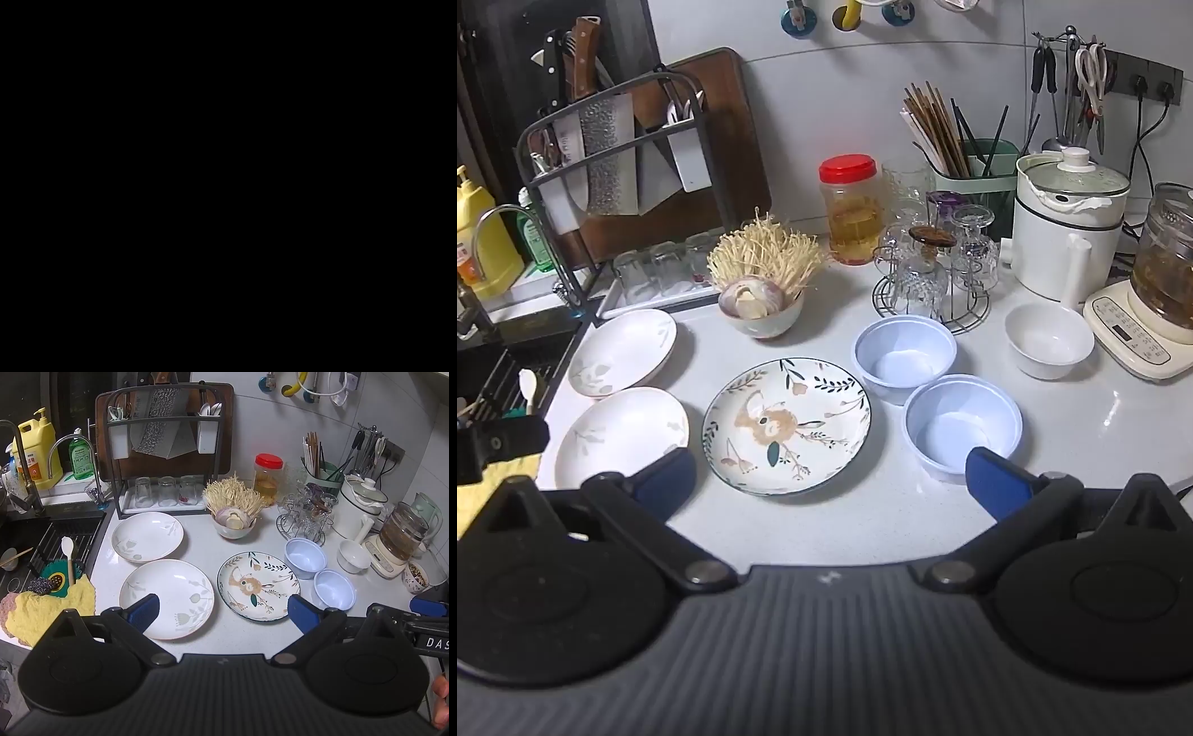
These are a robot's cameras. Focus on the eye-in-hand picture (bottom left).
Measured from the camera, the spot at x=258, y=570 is 49 centimeters away.
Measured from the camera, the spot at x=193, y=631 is 34 centimeters away.
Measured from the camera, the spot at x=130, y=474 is 58 centimeters away.
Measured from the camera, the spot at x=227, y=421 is 55 centimeters away.
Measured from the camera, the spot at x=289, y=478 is 67 centimeters away.
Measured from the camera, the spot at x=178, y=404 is 40 centimeters away.
